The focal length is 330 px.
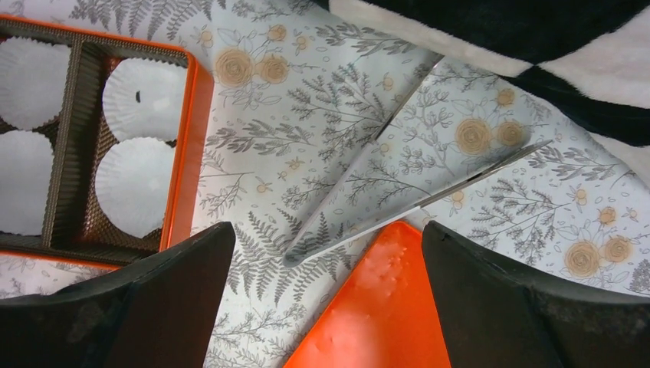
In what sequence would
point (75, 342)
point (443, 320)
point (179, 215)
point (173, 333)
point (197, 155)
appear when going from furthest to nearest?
point (197, 155) > point (179, 215) > point (443, 320) > point (173, 333) > point (75, 342)

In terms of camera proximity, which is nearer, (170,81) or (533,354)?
(533,354)

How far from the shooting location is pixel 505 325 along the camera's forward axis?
0.260 feet

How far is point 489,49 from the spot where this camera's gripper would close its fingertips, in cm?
17.8

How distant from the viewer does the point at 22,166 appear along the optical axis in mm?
328

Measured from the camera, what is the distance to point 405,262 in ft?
1.145

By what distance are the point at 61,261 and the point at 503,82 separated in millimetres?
464

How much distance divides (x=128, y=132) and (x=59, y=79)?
8.6 centimetres

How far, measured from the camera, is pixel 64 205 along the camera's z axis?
29.7 centimetres

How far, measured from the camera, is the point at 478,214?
13.94 inches

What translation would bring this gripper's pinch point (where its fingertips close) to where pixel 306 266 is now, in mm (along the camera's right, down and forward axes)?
(-21, 64, 197)

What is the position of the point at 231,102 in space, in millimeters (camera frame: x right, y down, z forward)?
(-100, -88, 341)

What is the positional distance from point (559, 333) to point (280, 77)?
1.081 feet

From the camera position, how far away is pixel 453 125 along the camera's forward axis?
353 mm

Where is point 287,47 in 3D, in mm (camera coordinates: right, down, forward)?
(-42, -146, 344)

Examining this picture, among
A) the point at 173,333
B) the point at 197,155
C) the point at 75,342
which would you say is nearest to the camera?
the point at 75,342

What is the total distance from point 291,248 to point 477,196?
0.206 metres

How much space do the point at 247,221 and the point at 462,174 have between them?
0.761 feet

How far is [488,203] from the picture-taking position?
35.5 centimetres

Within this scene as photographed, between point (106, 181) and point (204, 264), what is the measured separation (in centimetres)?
28.2

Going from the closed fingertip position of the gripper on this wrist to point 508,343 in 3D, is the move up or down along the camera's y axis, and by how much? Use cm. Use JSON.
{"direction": "down", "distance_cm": 1.8}

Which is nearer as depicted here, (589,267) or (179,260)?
(179,260)

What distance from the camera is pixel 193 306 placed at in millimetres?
107

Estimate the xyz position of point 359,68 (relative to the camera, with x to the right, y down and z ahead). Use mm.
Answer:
(33, -125, 348)

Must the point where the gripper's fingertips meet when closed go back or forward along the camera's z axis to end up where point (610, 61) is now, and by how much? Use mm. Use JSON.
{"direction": "forward", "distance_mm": 45}

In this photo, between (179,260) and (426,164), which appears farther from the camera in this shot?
(426,164)

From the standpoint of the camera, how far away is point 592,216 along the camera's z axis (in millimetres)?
361
